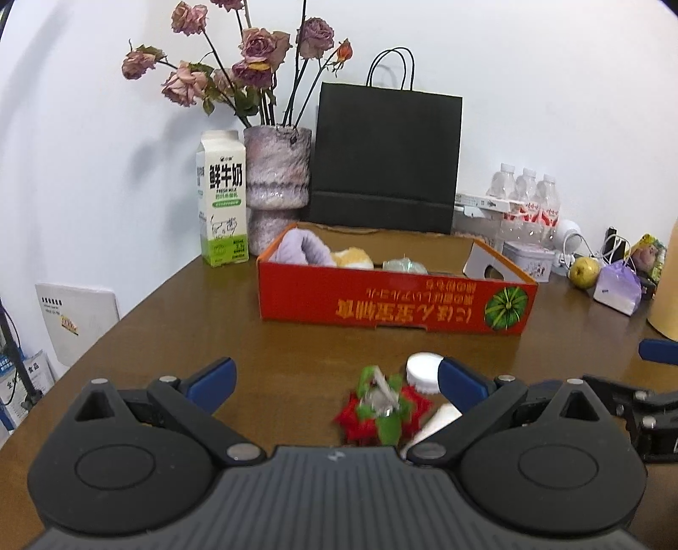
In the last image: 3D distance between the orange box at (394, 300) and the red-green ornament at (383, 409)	166 millimeters
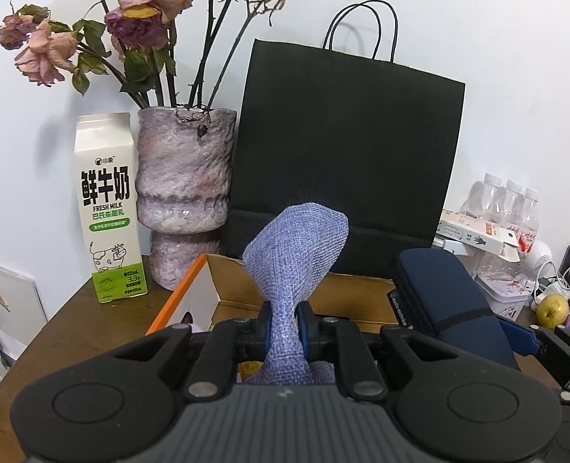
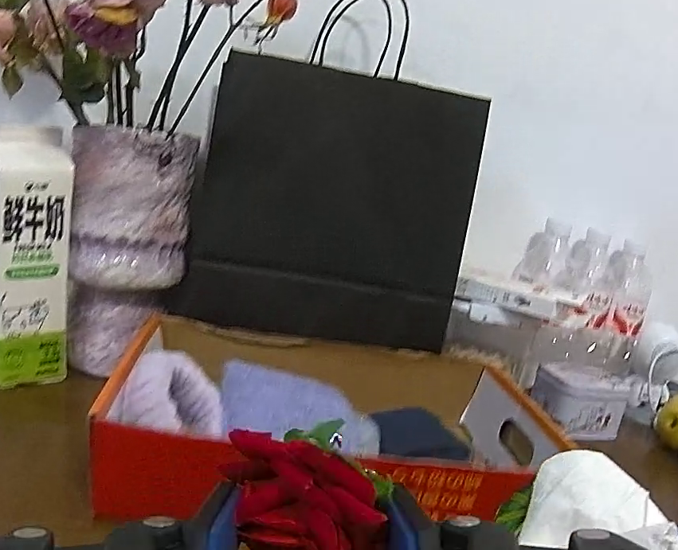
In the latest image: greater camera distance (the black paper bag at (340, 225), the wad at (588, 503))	the black paper bag
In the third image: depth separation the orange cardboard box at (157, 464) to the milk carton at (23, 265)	145 millimeters
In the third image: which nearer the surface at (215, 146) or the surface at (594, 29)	the surface at (215, 146)
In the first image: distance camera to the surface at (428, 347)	321 millimeters
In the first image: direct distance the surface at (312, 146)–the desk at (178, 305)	375 millimeters
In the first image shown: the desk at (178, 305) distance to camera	371 millimeters
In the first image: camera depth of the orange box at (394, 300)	335 millimeters
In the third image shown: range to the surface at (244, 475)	136 millimeters
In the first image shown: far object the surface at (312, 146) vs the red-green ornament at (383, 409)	the surface at (312, 146)
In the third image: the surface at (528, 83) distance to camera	663 millimeters
